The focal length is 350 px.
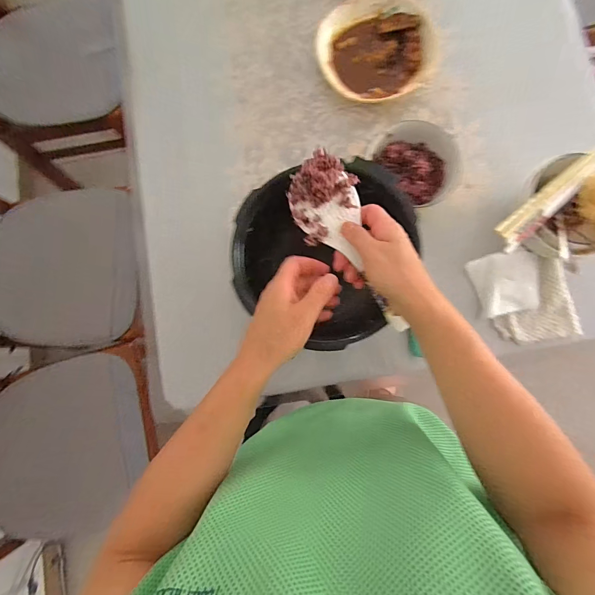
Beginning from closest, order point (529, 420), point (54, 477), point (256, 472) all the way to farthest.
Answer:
point (529, 420) → point (256, 472) → point (54, 477)

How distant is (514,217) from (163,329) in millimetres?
553

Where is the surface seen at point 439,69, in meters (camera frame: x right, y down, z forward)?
(0.238, -0.382, 0.589)

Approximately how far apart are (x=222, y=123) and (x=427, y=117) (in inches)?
13.97

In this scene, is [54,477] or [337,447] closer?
[337,447]

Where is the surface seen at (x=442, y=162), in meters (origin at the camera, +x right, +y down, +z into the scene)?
(0.222, -0.206, 0.537)

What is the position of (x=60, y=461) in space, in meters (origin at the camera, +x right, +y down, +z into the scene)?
(-0.679, 0.470, 1.006)

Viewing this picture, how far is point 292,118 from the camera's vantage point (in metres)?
0.615

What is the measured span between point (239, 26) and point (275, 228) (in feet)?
1.379

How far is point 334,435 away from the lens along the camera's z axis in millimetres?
372

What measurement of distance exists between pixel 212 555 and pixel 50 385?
38.51 inches

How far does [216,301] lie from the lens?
0.625m

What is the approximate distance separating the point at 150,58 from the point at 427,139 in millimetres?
512

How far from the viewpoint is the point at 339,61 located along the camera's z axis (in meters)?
0.623

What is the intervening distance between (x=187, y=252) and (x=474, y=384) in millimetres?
478

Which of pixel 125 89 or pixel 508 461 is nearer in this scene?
pixel 508 461

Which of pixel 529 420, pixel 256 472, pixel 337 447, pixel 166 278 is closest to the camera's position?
pixel 529 420

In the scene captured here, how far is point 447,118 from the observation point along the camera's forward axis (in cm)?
59.3

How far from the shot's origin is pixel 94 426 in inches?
42.15

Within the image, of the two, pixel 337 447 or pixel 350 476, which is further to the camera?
pixel 337 447

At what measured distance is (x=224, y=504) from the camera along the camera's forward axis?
277 millimetres

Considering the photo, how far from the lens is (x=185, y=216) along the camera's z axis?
0.599 meters

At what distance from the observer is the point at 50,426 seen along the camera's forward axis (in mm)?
980
